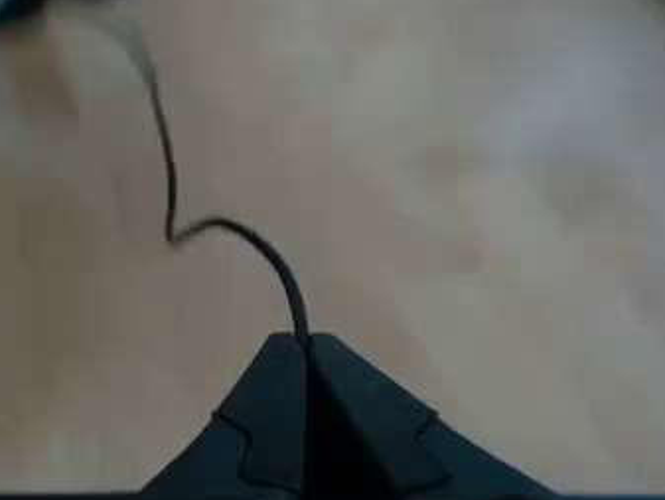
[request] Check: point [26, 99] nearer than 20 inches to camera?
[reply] yes
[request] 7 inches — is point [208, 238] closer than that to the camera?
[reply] no
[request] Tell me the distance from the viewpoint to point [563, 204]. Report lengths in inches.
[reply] 12 inches
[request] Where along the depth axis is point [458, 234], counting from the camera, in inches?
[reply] 11 inches
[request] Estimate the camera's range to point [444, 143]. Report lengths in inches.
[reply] 13 inches
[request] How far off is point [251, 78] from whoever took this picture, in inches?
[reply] 13 inches
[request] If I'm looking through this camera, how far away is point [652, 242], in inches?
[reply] 12 inches
